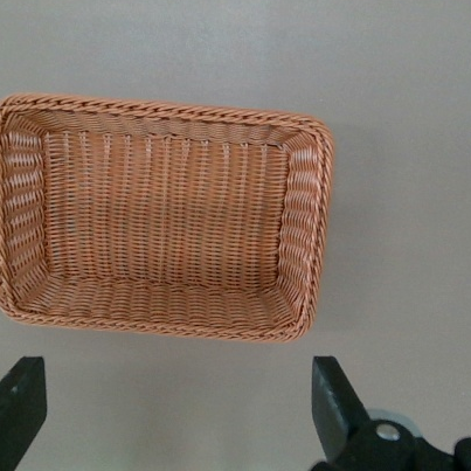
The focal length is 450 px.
| fingertip distance (the brown basket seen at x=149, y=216) | 0.358 meters |
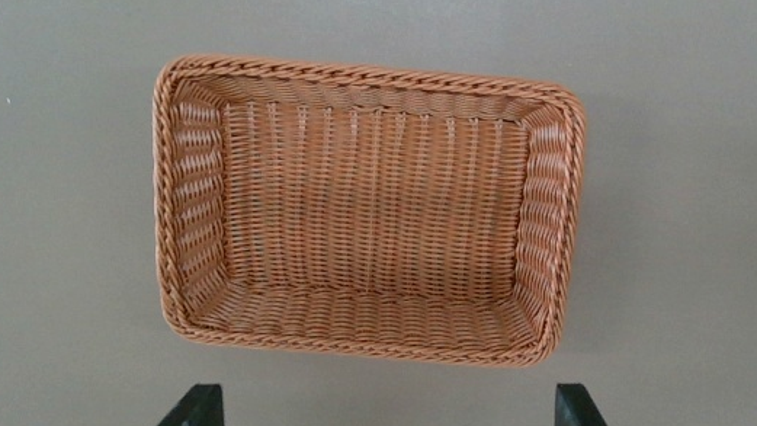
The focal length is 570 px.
| fingertip distance (the brown basket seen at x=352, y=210) | 0.356 meters |
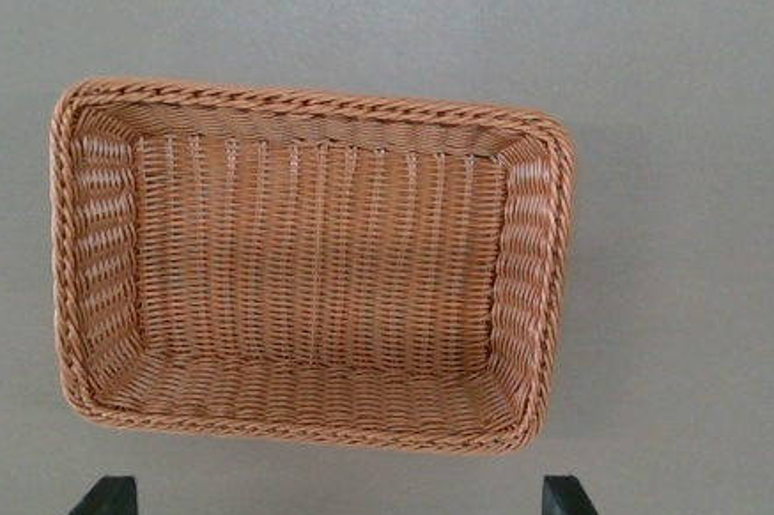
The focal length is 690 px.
| fingertip distance (the brown basket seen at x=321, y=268) | 0.356 meters |
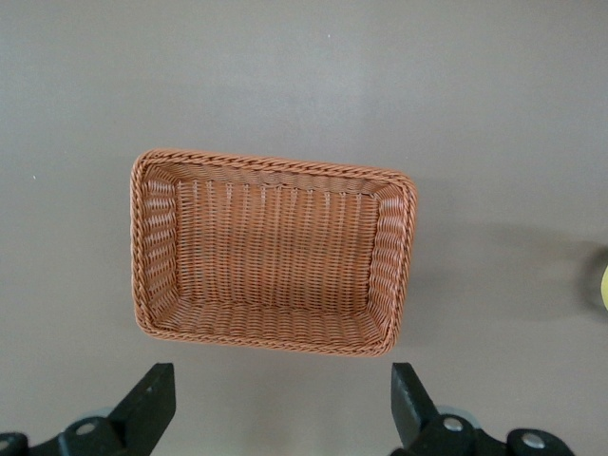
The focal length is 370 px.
| fingertip distance (the brown basket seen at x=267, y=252) | 0.349 meters |
